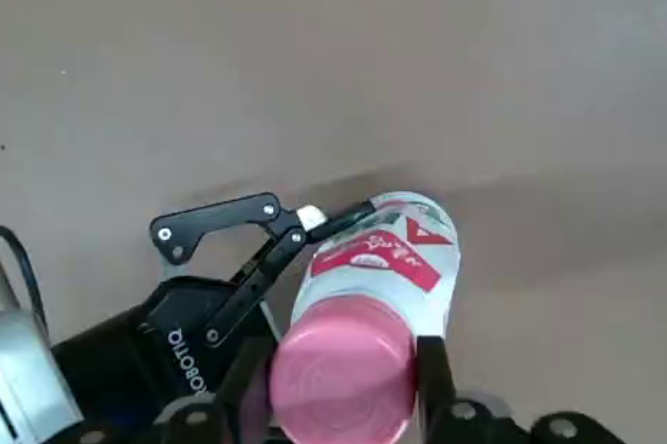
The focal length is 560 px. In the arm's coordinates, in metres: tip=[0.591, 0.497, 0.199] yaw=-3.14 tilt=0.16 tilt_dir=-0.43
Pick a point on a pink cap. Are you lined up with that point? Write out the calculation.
Pink cap: pixel (342, 377)
Spot straight below the gripper: (348, 358)
Gap right in the picture ≈ 0.002 m
Gap up in the picture ≈ 0.002 m
Picture right, in the arm's axes = (cos(yaw), sin(yaw)) = (cos(-3.14), sin(-3.14)) = (-1.000, -0.002)
Picture up, in the arm's axes = (-sin(yaw), cos(yaw)) = (0.002, -1.000)
Move = gap right · picture right + gap up · picture up = 0.002 · (-1.000, -0.002) + 0.002 · (0.002, -1.000) = (-0.002, -0.002) m
Target = tip + move = (0.591, 0.497) + (-0.002, -0.002) = (0.589, 0.495) m
Length of the move = √((-0.002)² + (-0.002)²) = 0.003 m
Lined up (within 0.02 m)? 0.003 < 0.02, so yes
